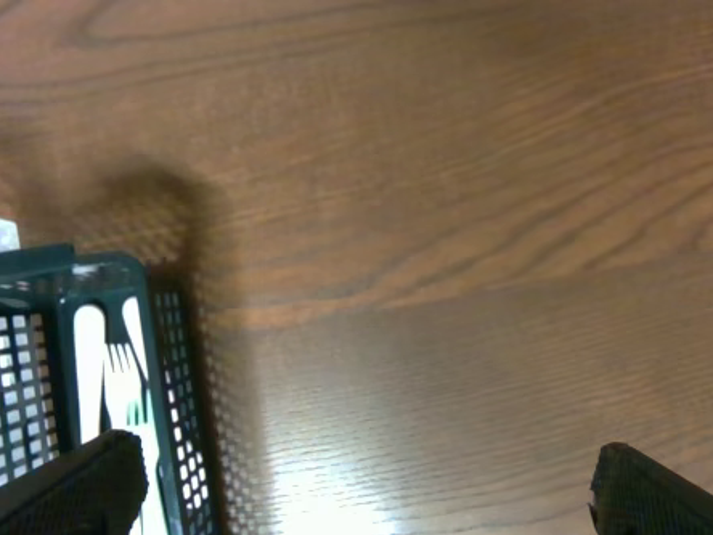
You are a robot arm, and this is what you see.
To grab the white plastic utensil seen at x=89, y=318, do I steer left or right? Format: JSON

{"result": "left"}

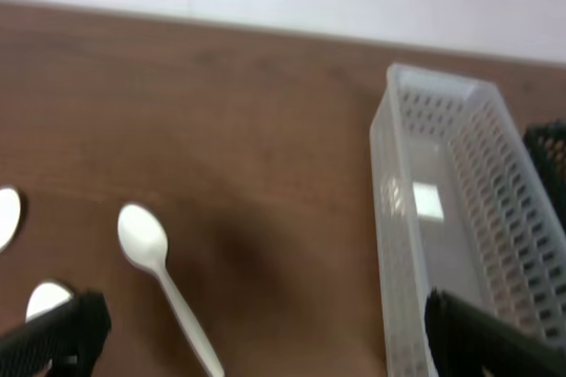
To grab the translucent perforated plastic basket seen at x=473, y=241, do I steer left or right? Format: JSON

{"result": "right"}

